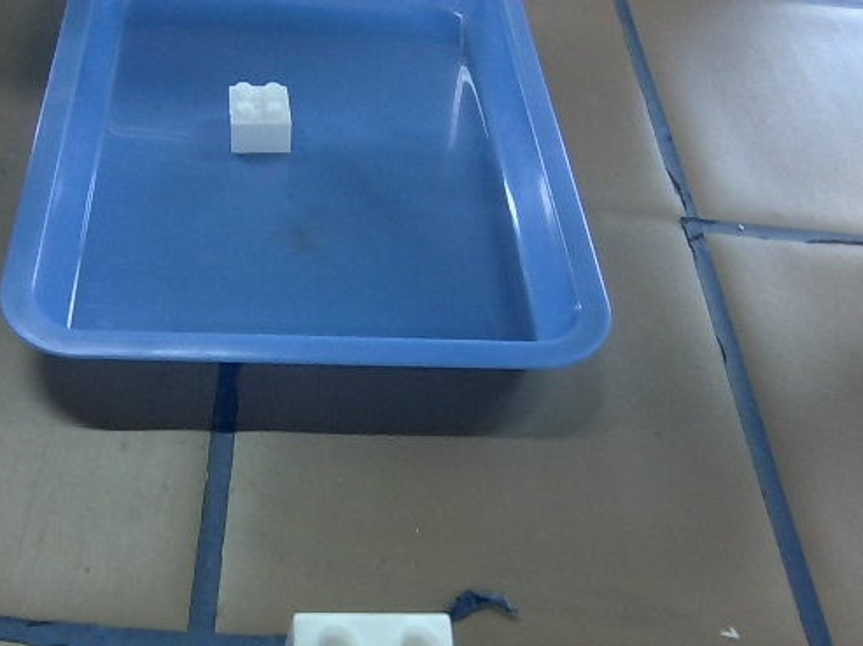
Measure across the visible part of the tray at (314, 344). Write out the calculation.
Real size ≈ 26.5 cm
Opposite edges: (25, 184), (575, 184)
Apparent size = 575 - 25 = 550 px
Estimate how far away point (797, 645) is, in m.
0.314
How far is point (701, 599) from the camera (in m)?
0.321
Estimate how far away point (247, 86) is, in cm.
44.0
